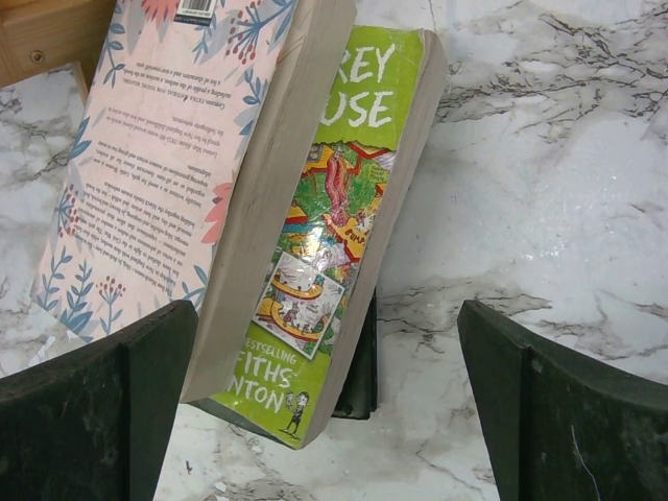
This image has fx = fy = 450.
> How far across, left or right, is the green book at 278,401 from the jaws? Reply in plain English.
Seen from the wrist camera, the green book at 278,401 is offset from the fingertips by 25 millimetres to the left.
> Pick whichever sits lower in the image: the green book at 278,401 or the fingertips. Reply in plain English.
In the image, the green book at 278,401 appears lower than the fingertips.
